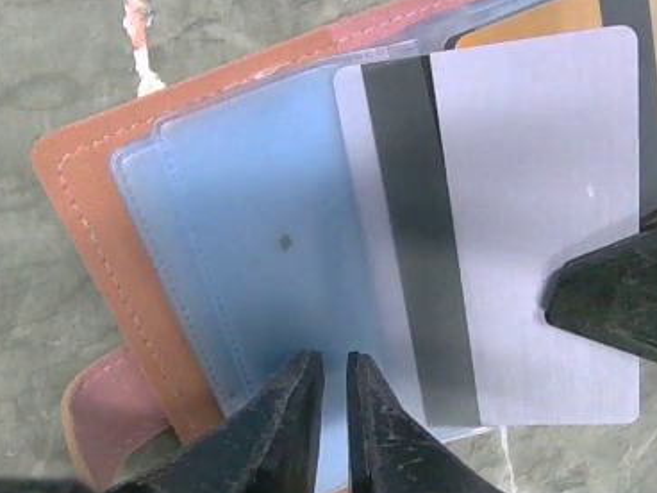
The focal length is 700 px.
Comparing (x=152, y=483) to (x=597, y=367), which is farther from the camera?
(x=597, y=367)

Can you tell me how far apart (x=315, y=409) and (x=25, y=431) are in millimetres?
58

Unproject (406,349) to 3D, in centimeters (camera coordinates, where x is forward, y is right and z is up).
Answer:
(15.5, 1.7, -2.3)

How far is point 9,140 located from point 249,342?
0.058 metres

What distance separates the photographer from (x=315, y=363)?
0.141 m

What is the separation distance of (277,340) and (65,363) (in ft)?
0.137

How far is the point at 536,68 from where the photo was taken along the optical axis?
0.133 m

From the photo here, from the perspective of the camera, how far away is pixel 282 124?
0.134 meters

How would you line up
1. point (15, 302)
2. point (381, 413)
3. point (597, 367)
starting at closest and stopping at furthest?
point (381, 413) → point (15, 302) → point (597, 367)

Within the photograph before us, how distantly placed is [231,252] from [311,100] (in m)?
0.033

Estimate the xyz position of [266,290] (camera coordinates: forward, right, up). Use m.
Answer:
(0.142, -0.012, -0.009)

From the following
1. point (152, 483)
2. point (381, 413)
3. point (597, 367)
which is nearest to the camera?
point (152, 483)

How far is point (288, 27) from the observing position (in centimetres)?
13.5

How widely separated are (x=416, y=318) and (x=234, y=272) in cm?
4.1

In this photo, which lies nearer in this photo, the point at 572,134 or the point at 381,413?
the point at 381,413

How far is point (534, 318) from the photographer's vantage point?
15.1 cm

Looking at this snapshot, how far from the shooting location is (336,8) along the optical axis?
0.137 m

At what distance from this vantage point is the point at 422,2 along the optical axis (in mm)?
143

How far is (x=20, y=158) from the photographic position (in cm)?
12.4

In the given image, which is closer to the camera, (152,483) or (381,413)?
(152,483)

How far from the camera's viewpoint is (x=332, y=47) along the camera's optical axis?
0.451 ft

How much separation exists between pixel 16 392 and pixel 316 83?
8.3cm

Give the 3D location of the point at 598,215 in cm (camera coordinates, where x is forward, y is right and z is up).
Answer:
(14.1, 5.5, 0.6)
